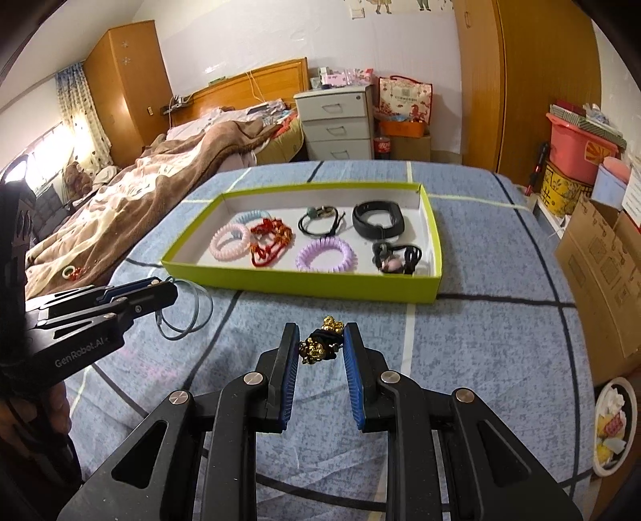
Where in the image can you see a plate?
[613, 425]

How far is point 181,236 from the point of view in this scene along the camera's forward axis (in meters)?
0.265

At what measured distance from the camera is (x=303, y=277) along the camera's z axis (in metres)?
0.191

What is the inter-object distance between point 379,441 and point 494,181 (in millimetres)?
395

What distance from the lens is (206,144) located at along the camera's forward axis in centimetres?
83.3

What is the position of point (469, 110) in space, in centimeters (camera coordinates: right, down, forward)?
(87.5, -92.4, 100.7)

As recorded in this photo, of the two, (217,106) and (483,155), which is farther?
(217,106)

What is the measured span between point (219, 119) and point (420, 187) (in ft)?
5.772

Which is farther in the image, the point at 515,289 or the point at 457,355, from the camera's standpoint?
the point at 515,289

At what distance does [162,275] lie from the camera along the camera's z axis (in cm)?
26.8

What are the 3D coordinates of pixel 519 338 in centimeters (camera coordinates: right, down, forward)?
(15.8, 5.4, 14.2)

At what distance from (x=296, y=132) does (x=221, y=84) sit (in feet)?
3.325

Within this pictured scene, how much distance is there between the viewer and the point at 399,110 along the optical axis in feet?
4.143

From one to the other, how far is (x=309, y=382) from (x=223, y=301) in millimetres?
117

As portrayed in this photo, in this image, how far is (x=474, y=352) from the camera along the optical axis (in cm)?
14.6

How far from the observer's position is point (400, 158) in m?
1.446

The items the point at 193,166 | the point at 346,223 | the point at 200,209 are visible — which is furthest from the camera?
the point at 193,166

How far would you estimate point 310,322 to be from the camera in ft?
0.635
